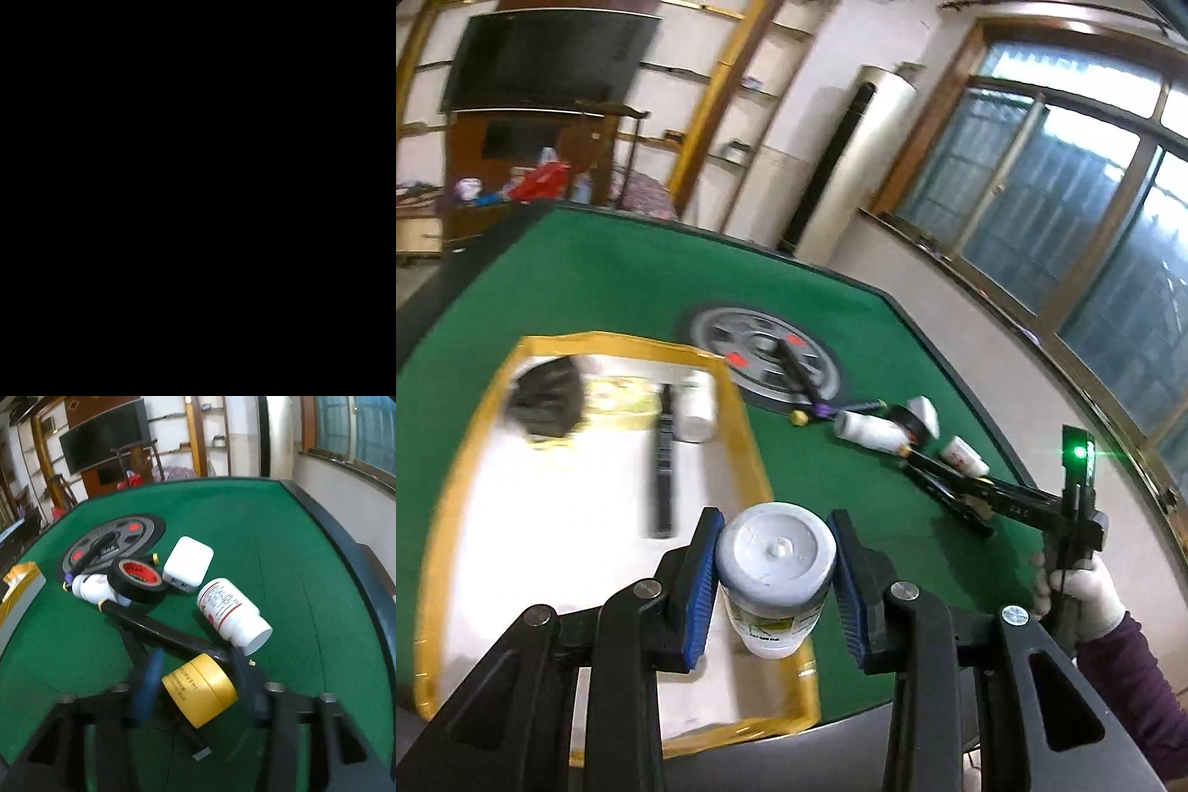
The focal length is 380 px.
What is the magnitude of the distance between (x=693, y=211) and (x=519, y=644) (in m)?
2.399

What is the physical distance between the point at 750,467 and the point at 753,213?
2.311 m

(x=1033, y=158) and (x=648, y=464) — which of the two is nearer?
(x=648, y=464)

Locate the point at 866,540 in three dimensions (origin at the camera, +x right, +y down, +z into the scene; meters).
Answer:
(0.064, 0.121, 0.297)

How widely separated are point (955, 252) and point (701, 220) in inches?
59.03

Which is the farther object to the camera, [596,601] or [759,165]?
[759,165]

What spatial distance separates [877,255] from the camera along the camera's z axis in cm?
195.3

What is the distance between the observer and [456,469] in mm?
146

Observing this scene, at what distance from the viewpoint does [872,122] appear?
1563 millimetres

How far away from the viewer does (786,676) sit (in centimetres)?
16.4

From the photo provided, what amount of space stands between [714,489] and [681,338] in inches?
8.18

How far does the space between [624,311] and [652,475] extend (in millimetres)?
238

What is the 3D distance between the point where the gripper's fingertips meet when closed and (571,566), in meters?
0.141

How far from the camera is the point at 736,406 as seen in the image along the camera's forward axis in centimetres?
28.8

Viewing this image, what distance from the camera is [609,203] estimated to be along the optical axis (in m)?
1.421

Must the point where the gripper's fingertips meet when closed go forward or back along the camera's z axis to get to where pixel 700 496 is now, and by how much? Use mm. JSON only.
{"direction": "forward", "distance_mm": 126}

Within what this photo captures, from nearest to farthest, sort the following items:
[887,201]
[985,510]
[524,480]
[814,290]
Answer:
[524,480] → [985,510] → [814,290] → [887,201]

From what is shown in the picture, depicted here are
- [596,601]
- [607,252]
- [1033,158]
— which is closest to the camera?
[596,601]

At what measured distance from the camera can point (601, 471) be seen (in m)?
0.232

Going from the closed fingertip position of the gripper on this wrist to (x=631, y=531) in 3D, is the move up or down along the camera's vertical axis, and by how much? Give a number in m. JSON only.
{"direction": "down", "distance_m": 0.042}

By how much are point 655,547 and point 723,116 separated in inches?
88.61

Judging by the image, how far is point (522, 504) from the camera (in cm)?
18.4

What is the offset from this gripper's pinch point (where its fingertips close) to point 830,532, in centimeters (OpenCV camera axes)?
(1.8, -0.5, -2.7)

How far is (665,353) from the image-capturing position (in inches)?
12.24

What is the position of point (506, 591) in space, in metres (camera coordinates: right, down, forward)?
(-0.157, 0.106, 0.140)

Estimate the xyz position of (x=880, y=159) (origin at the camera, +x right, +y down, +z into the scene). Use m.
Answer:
(0.506, -1.322, 1.751)

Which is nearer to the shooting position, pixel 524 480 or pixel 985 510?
pixel 524 480
